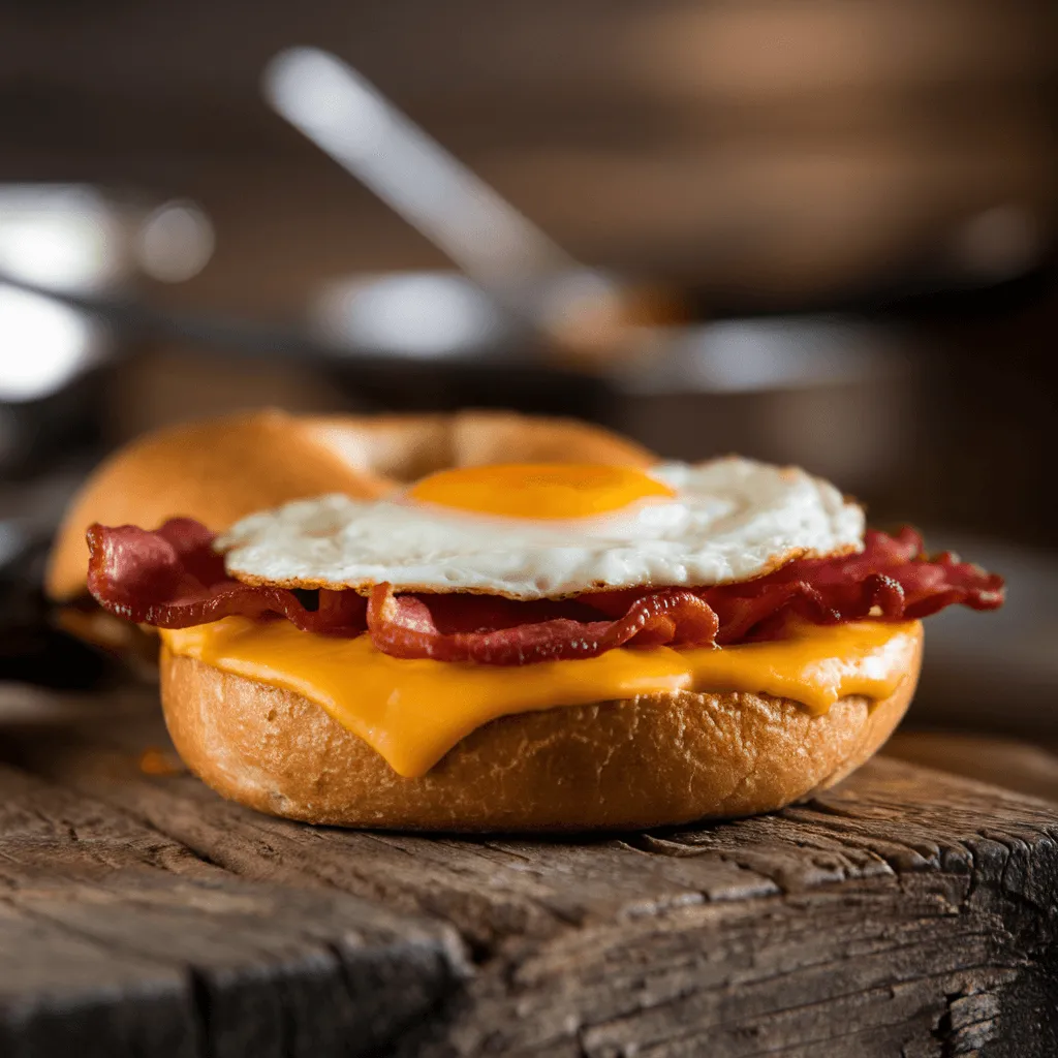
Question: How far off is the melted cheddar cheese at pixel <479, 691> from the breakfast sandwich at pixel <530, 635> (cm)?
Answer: About 1.0 cm.

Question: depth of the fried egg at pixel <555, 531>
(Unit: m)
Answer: I'd estimate 0.291 m.

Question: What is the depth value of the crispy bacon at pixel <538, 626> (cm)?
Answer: About 27.2 cm.

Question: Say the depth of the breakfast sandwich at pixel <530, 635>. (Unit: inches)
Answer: Its depth is about 10.6 in.

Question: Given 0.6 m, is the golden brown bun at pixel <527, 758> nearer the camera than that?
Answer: yes

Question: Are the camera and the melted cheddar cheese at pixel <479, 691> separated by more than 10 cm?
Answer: yes

